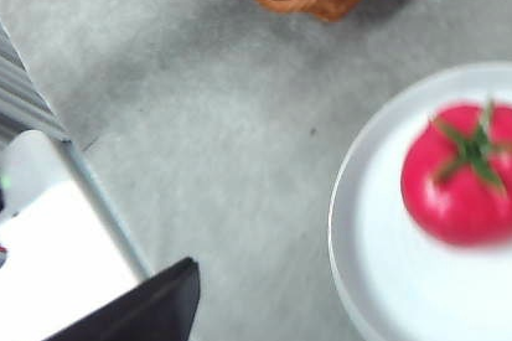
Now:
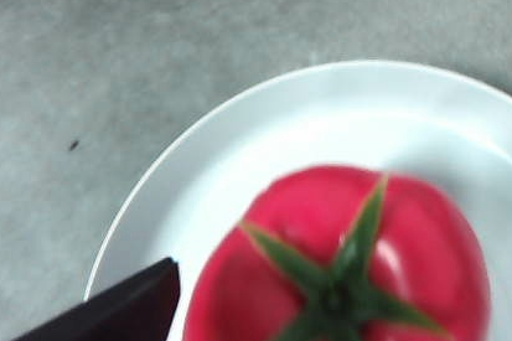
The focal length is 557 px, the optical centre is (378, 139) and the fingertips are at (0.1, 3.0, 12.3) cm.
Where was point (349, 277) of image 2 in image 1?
[480, 141]
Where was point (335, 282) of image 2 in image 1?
[472, 142]
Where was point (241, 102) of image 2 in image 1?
[411, 93]
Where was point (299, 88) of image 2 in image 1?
[443, 84]
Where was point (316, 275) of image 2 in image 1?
[464, 139]
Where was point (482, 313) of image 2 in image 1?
out of view
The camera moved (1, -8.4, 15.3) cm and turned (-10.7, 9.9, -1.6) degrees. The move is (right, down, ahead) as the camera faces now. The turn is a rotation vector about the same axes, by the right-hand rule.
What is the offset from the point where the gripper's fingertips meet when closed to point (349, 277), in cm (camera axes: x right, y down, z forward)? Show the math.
Same point in image 1: (480, 141)
Lens distortion: small
Without the rotation = (480, 141) rotated by (10.7, -9.9, 1.6) degrees = (385, 38)
Parallax in y = 38 - 277 = -239 px
Pixels from centre = 38 - 139 = -101 px
Depth = (focal length · move down - pixels from centre · move ahead) / parallax = (557 · (-8.4) - (-101) · 15.3) / (-239) = (-4678.8 - (-1545.3)) / (-239) = -3133.5 / (-239) = 13.1 cm
Right of the camera = (x - centre x) · depth / focal length = (349 - 378) · 13.1 / 557 = -0.7 cm
Down from the camera = (y - centre y) · depth / focal length = (277 - 139) · 13.1 / 557 = 3.2 cm
Offset = (right, down, depth) - fingertips = (-0.7, 3.2, 13.1) - (0.1, 3.0, 12.3) = (-0.8, 0.2, 0.8) cm
Between the fingers? maybe
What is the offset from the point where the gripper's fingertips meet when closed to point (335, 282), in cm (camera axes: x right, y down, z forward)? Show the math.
Same point in image 1: (472, 142)
Lens distortion: small
Without the rotation = (472, 142) rotated by (10.7, -9.9, 1.6) degrees = (377, 39)
Parallax in y = 39 - 282 = -243 px
Pixels from centre = 39 - 139 = -100 px
Depth = (focal length · move down - pixels from centre · move ahead) / parallax = (557 · (-8.4) - (-100) · 15.3) / (-243) = (-4678.8 - (-1530)) / (-243) = -3148.8 / (-243) = 13.0 cm
Right of the camera = (x - centre x) · depth / focal length = (335 - 378) · 13.0 / 557 = -1.0 cm
Down from the camera = (y - centre y) · depth / focal length = (282 - 139) · 13.0 / 557 = 3.3 cm
Offset = (right, down, depth) - fingertips = (-1.0, 3.3, 13.0) - (0.1, 3.0, 12.3) = (-1.1, 0.3, 0.7) cm
Between the fingers? maybe
